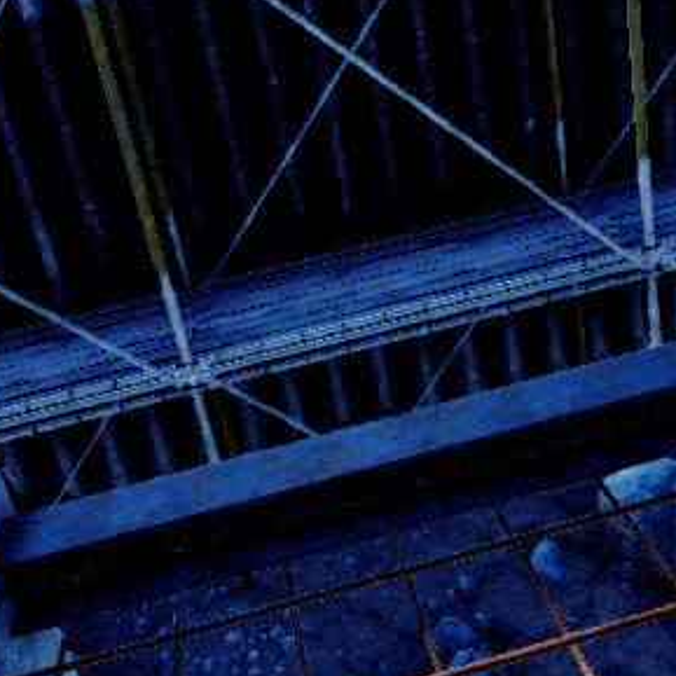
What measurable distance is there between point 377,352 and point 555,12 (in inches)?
156

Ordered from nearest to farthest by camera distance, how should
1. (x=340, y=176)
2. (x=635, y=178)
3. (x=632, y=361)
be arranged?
1. (x=632, y=361)
2. (x=340, y=176)
3. (x=635, y=178)

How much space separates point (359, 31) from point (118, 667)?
6083 mm

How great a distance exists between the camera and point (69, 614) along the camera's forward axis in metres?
3.36

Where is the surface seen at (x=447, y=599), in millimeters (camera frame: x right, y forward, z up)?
(895, 6973, -2093)

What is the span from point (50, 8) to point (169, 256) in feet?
8.63

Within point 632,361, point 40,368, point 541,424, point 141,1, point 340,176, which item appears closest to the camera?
point 541,424

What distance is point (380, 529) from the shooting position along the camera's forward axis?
3762 millimetres

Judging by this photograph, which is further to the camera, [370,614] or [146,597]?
[370,614]

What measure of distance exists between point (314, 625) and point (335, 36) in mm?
5246

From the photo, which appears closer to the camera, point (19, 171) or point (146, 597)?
point (146, 597)

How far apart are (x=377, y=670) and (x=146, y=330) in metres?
3.37

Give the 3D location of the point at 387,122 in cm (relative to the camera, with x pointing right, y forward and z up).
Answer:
(48, 717, 215)

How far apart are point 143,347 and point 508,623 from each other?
3.75 meters

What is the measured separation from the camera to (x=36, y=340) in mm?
7195

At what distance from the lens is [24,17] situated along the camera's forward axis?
20.0 feet

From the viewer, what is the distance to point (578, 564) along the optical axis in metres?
6.92

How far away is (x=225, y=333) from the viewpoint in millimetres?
6662

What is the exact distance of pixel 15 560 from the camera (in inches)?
137

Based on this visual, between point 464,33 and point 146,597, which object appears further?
point 464,33

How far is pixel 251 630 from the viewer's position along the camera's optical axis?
7002 mm

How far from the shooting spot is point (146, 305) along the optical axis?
25.5 feet

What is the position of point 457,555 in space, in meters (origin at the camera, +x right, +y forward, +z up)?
(0.45, 3.21, -0.81)
